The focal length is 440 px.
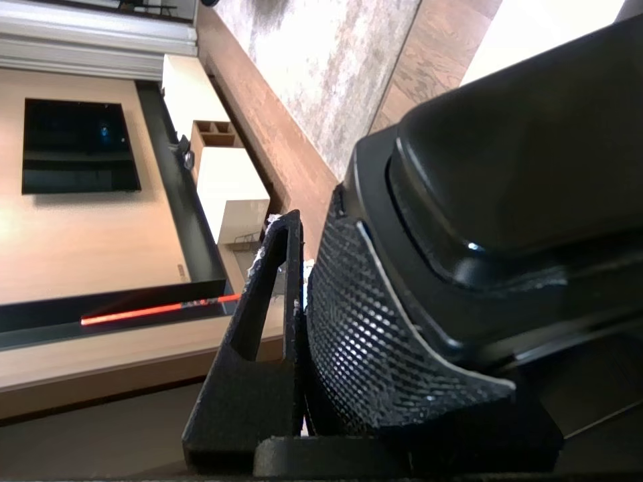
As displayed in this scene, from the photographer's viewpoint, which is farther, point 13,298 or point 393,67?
point 13,298

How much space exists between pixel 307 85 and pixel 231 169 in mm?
751

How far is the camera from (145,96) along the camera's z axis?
3.801 metres

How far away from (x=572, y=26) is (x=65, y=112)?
3.618 meters

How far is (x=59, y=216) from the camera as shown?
8.376ft

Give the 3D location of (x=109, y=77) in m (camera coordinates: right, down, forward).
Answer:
(-1.917, -1.480, 3.825)

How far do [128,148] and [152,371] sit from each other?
5.775 ft

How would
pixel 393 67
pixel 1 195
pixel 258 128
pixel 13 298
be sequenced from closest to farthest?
pixel 393 67 < pixel 13 298 < pixel 1 195 < pixel 258 128

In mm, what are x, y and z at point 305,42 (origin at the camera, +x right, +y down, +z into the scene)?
(-93, -1091, 2379)

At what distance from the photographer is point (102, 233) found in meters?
2.578

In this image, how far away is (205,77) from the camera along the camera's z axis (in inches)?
142.12

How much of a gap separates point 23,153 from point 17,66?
1244 millimetres

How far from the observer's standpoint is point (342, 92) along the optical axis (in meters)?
2.106

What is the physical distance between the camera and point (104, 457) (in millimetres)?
2004

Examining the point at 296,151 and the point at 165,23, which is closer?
the point at 296,151

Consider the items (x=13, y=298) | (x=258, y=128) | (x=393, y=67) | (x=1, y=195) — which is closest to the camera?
(x=393, y=67)

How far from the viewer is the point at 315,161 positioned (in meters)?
2.383

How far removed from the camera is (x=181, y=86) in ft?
11.087

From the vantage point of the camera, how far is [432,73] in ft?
5.195

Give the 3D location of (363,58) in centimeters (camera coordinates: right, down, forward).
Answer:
(18.3, -81.0, 193.1)

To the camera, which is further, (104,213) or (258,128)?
(258,128)

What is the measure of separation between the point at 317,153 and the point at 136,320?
1.370 meters

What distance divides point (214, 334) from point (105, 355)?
552mm
